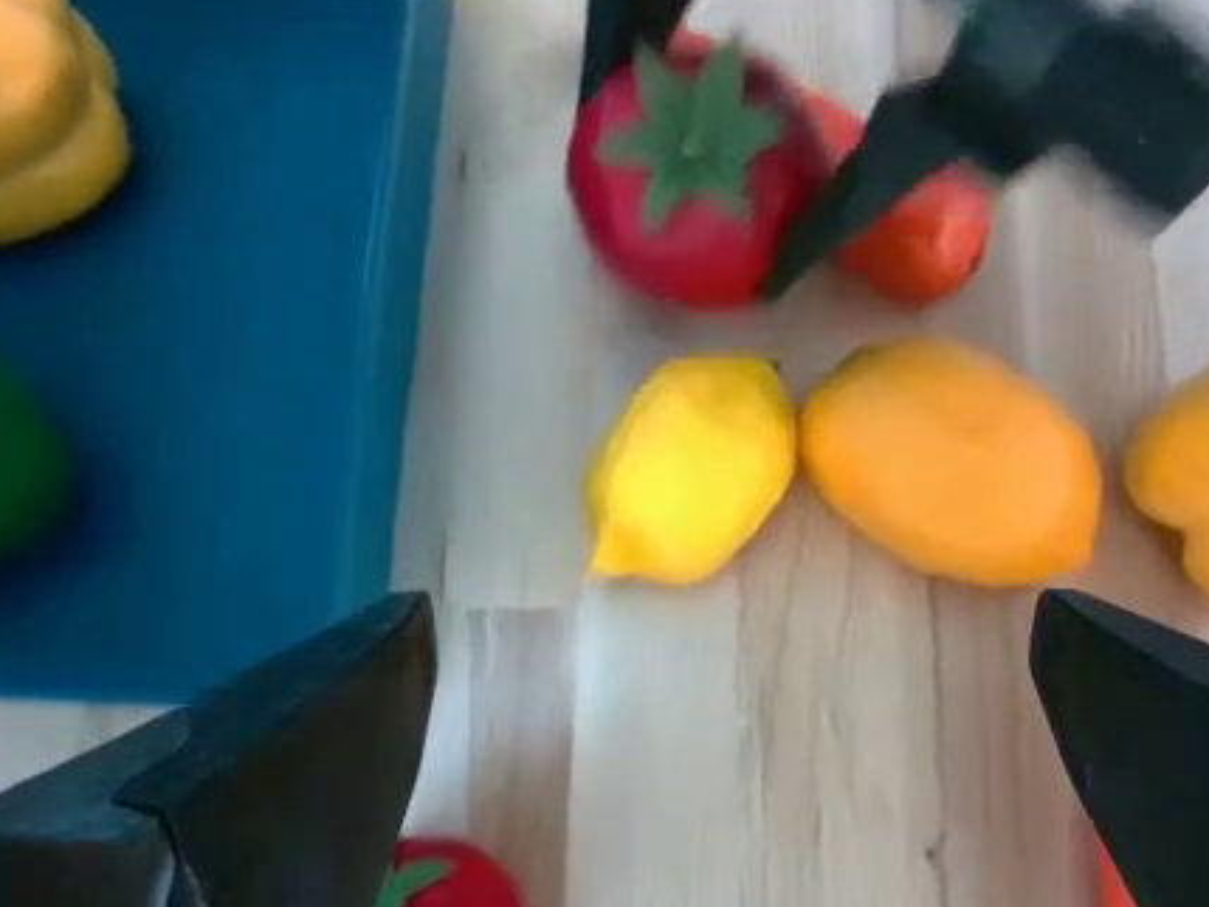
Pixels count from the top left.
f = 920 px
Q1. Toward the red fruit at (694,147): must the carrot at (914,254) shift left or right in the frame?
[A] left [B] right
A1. [A]

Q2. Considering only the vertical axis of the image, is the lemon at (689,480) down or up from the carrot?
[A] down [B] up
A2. [A]

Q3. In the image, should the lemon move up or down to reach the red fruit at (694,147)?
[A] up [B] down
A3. [A]

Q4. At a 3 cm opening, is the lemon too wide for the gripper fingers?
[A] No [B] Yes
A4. [B]

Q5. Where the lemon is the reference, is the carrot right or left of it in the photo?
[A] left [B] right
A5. [B]

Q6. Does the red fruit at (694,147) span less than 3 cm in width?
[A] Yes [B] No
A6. [B]

